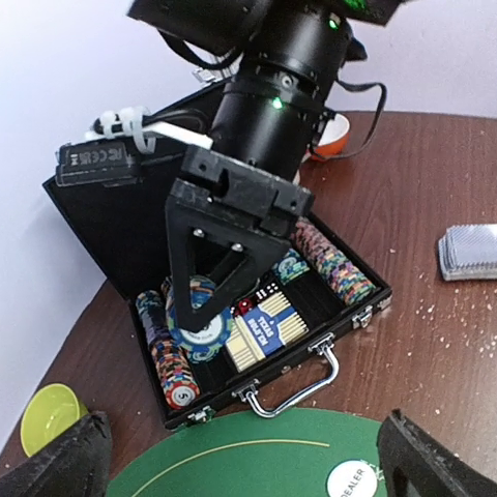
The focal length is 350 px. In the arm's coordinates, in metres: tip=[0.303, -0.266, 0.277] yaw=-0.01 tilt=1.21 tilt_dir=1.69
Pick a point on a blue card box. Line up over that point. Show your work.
Blue card box: at (262, 323)
Where the gripper would land: (339, 491)
Error right in the image ≈ -0.062 m
Error up in the image ≈ 0.192 m
Image right, in the arm's axes = (cos(yaw), sin(yaw)) = (cos(-0.01), sin(-0.01)) = (1.000, -0.010)
Image up, in the arm's axes = (-sin(yaw), cos(yaw)) = (0.010, 1.000)
Move = error right × image right + error up × image up = -0.062 × (1.000, -0.010) + 0.192 × (0.010, 1.000) = (-0.060, 0.193) m
New position = tip + move = (0.303, -0.266) + (-0.060, 0.193) = (0.243, -0.073) m
Length of the move = √((-0.060)² + 0.193²) = 0.202 m
Lined up before the move (within 0.02 m)? 0.202 ≥ 0.02, so no
